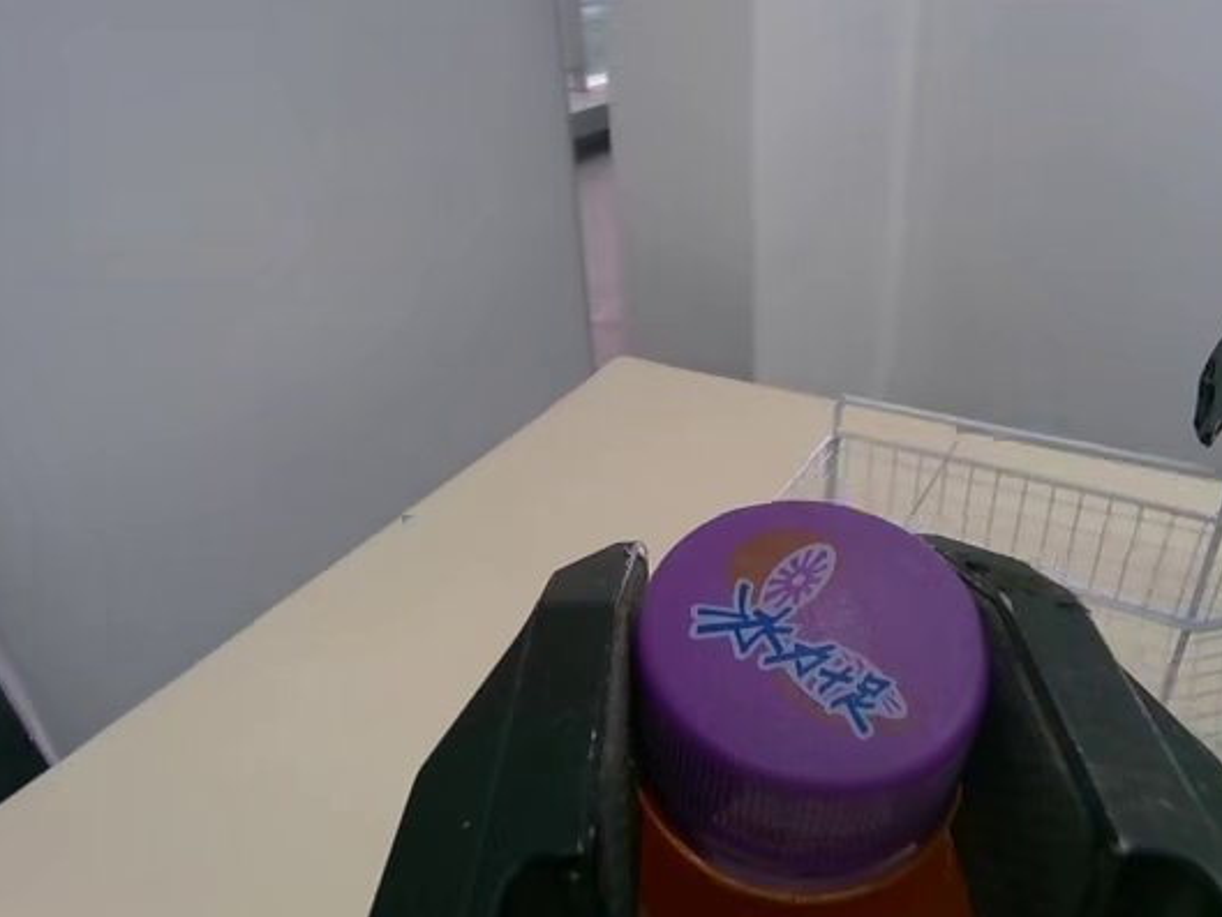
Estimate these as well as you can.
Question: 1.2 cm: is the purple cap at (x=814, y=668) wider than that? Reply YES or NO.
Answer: YES

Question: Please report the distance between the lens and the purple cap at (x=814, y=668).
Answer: 7.2 cm

